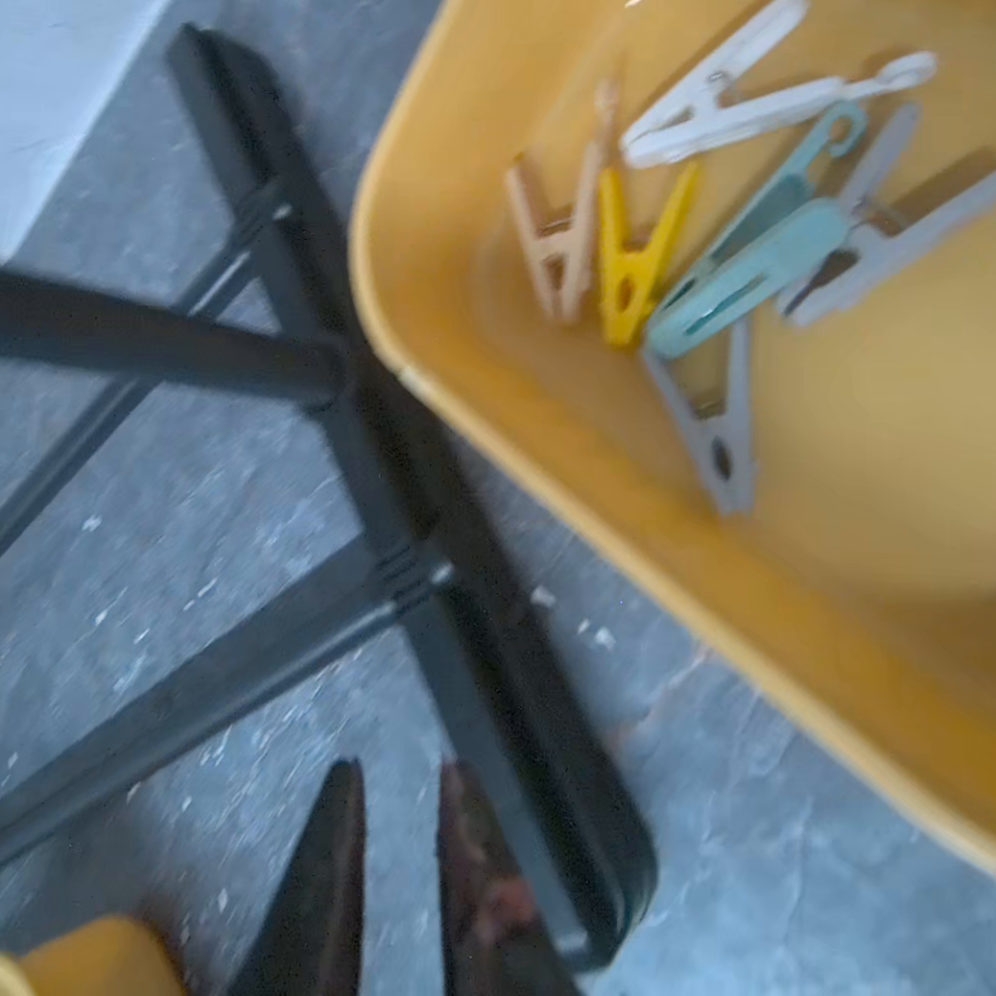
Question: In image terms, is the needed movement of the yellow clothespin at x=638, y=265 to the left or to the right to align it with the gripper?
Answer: left

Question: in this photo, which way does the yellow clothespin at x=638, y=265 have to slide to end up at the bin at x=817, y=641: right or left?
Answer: right

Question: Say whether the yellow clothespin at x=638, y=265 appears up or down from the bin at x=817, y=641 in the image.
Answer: up

